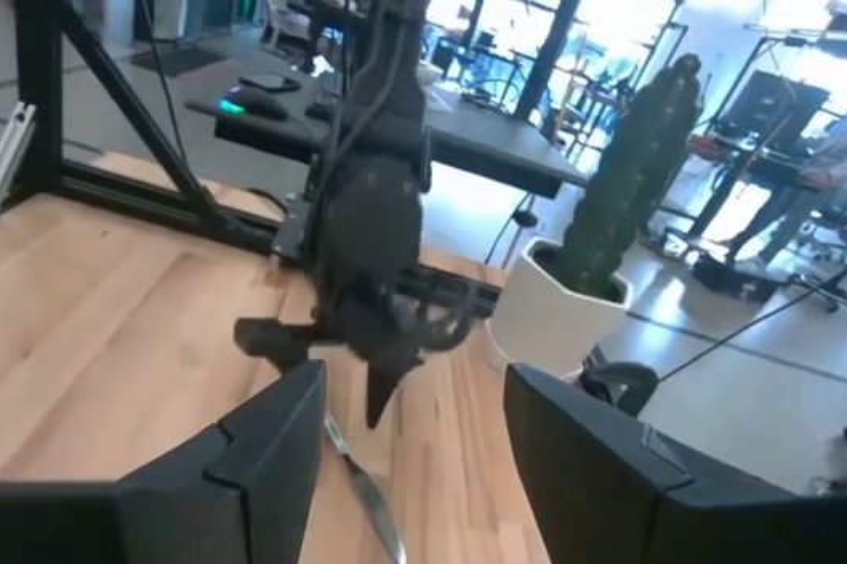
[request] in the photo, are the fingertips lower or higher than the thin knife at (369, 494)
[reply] higher
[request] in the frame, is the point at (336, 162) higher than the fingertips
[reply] yes
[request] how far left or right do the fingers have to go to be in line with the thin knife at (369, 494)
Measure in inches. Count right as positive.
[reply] -0.7
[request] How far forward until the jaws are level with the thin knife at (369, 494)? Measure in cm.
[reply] 23.8
